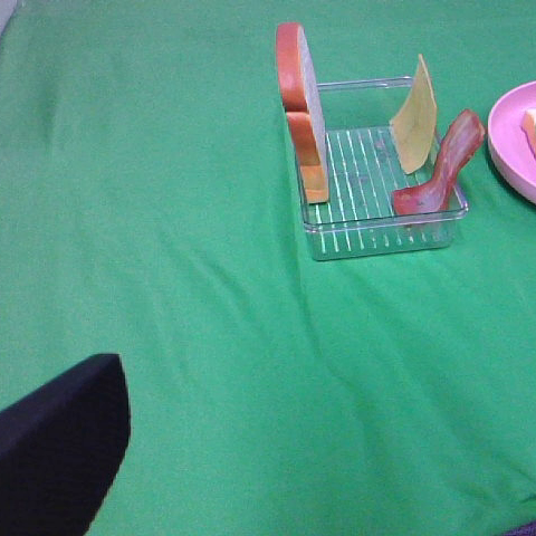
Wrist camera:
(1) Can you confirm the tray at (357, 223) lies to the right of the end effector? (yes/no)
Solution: Yes.
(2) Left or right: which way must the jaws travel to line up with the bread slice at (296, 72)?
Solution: Looks like left.
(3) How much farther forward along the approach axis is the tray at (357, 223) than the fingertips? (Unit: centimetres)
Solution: 31.3 cm.
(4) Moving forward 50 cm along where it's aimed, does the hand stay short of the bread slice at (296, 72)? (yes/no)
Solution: No.
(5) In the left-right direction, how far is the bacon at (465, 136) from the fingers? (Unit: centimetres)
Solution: Probably 10.1 cm right.
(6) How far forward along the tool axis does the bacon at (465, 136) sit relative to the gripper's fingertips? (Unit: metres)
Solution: 0.347 m or so.
